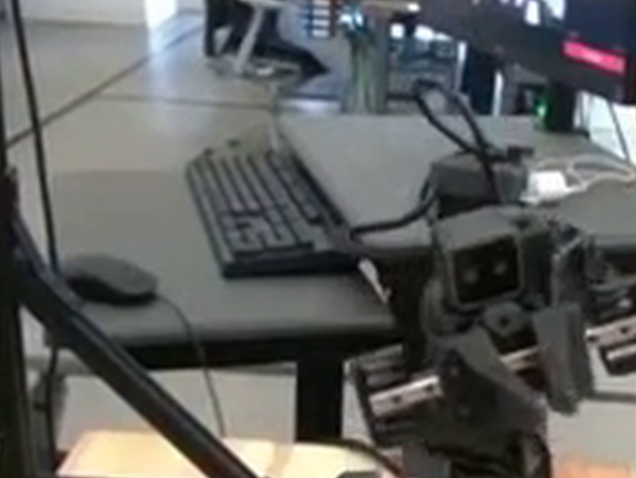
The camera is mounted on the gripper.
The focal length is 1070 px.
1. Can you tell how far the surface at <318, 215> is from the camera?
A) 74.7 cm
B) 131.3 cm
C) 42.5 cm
B
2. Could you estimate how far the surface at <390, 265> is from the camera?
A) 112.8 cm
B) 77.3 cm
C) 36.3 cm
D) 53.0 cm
A
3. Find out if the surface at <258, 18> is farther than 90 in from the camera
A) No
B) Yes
B
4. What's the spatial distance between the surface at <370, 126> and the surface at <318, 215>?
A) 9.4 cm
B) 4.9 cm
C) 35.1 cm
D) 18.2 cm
C
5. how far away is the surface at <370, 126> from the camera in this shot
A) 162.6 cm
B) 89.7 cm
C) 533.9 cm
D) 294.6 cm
A
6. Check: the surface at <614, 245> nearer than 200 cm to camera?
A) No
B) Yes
B
